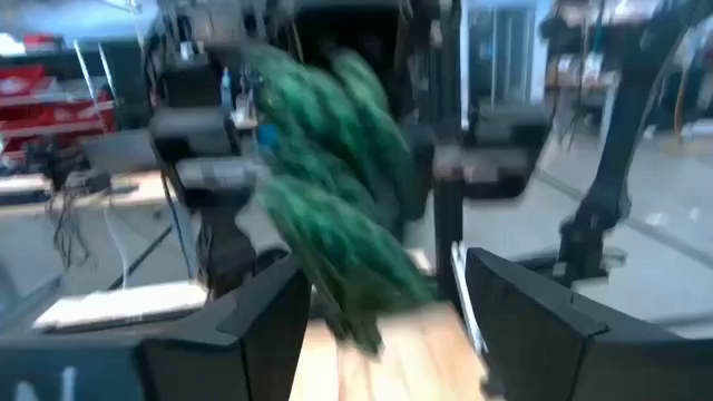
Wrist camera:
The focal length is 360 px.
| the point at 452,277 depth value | 579 mm |
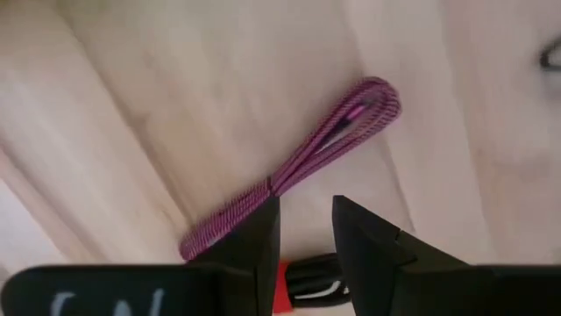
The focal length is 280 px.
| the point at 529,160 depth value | 180 mm |
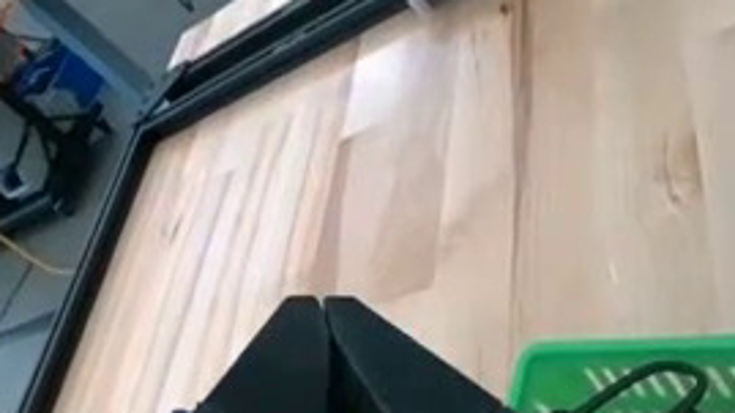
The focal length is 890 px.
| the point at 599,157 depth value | 456 mm |
